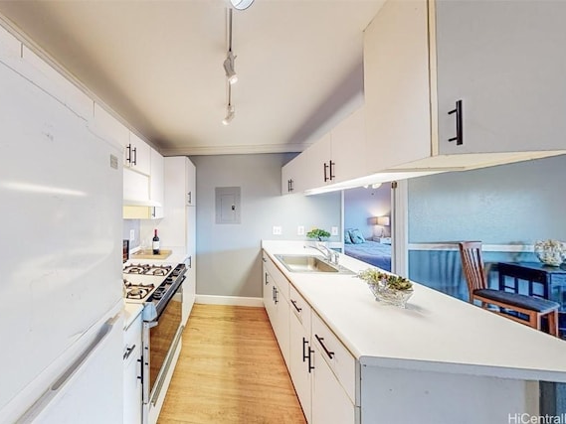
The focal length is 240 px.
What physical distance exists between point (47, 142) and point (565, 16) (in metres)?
1.62

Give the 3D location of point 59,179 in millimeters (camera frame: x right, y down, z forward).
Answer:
(-524, -77, 527)

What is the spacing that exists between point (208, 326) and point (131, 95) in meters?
2.52

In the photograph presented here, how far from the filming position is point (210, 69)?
157 cm

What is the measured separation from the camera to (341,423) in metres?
1.01

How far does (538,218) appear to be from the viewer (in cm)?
279

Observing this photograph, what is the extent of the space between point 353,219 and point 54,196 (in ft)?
16.0

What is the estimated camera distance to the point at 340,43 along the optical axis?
1.39m

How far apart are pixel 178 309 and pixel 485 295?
2859mm

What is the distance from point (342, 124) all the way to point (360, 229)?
3.67 meters

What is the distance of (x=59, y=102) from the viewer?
53 cm

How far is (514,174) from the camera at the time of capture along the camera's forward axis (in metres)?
2.77

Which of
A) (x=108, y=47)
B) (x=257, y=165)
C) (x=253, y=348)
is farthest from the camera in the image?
(x=257, y=165)

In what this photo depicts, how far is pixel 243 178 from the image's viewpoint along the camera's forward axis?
3.48 m

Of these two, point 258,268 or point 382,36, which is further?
point 258,268

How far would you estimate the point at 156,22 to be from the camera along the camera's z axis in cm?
118

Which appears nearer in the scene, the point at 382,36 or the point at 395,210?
the point at 382,36

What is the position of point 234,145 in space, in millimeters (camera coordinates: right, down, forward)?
(-713, -957, 3360)

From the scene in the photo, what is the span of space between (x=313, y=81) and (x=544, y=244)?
297cm

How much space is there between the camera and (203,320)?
294 cm

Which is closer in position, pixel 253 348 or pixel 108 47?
pixel 108 47

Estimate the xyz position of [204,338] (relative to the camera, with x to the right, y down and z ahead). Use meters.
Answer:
(-0.86, 1.37, 2.53)

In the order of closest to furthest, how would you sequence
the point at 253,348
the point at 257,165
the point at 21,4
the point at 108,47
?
the point at 21,4 → the point at 108,47 → the point at 253,348 → the point at 257,165
